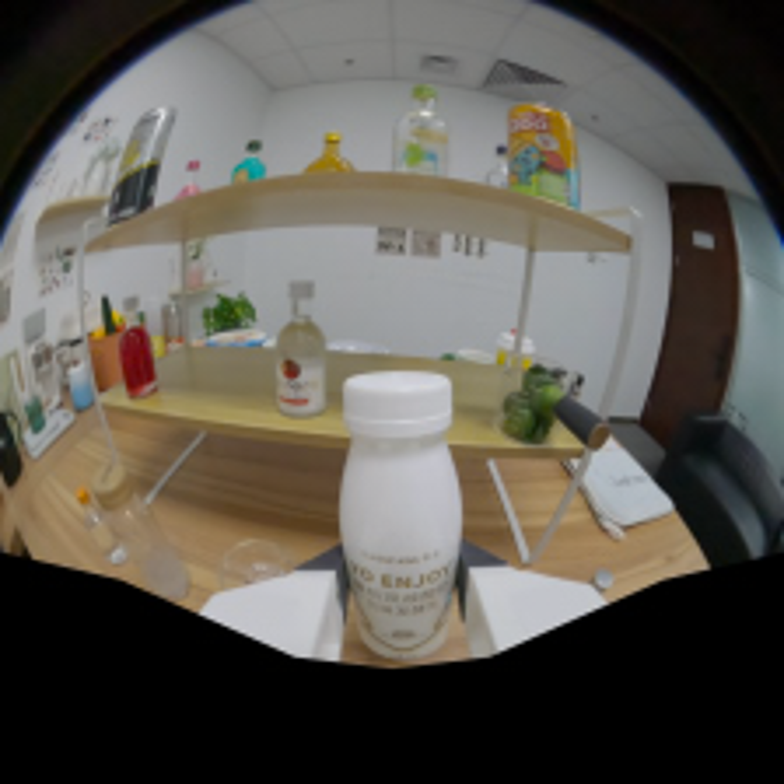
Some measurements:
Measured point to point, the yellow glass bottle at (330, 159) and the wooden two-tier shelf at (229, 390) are 10 inches apart.
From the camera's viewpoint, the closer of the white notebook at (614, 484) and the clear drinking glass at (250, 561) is the clear drinking glass.
